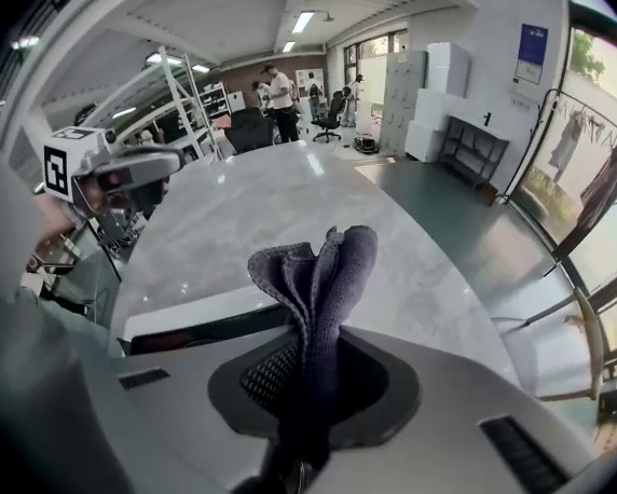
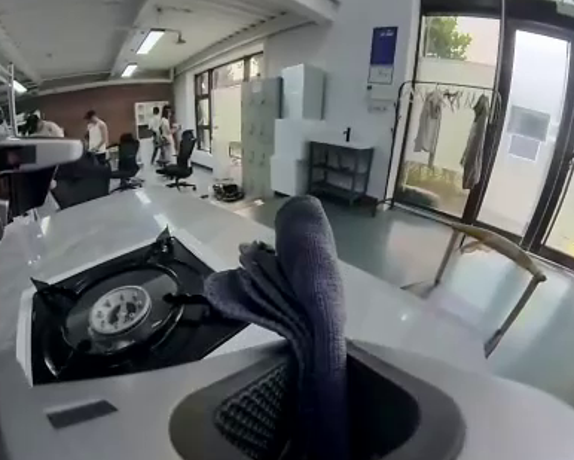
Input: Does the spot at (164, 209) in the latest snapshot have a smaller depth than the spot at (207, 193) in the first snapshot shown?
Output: No
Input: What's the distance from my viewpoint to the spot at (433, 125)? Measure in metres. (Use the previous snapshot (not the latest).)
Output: 1.44 m
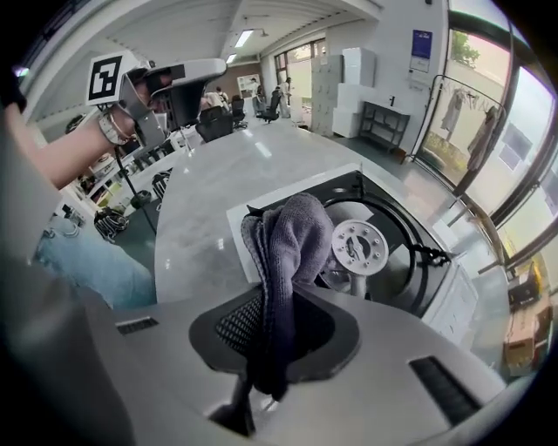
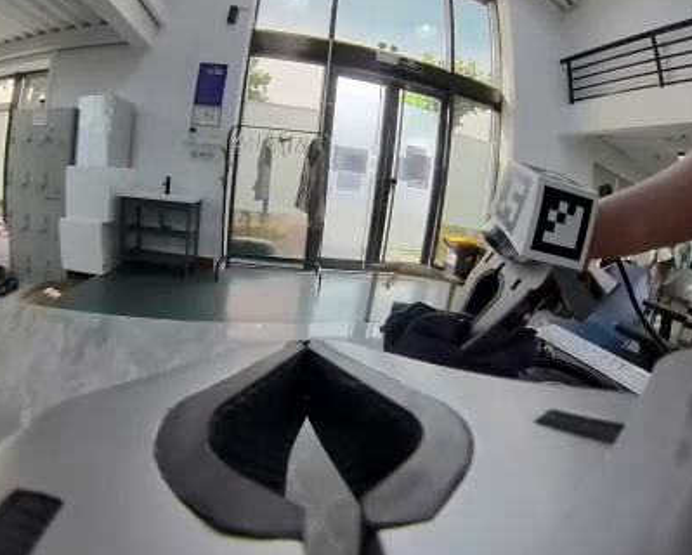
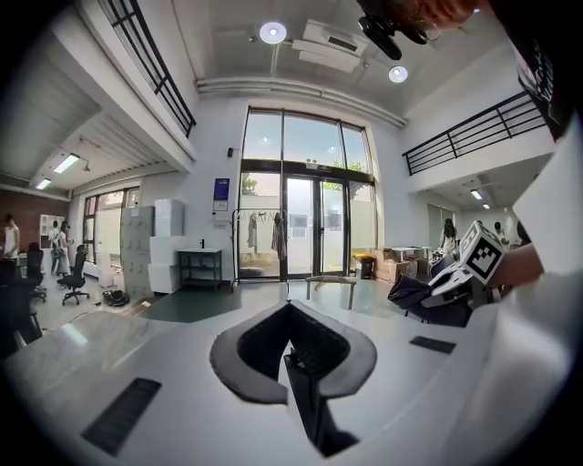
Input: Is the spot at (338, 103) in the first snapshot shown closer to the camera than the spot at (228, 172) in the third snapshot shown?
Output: No
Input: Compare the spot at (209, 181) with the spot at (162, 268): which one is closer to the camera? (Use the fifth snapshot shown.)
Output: The spot at (162, 268)
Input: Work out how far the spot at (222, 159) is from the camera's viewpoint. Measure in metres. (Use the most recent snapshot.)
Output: 2.42 m
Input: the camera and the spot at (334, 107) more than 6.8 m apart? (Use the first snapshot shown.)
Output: No
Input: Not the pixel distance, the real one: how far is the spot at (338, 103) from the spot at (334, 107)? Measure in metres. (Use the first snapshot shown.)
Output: 0.11 m
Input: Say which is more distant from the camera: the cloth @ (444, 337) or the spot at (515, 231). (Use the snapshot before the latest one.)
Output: The cloth @ (444, 337)
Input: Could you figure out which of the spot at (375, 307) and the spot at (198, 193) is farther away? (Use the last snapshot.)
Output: The spot at (198, 193)
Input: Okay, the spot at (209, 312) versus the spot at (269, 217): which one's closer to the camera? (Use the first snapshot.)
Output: The spot at (209, 312)
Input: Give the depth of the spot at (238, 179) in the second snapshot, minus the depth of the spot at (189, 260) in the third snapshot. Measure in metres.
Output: 4.04 m
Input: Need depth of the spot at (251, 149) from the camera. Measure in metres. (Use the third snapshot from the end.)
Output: 0.47 m
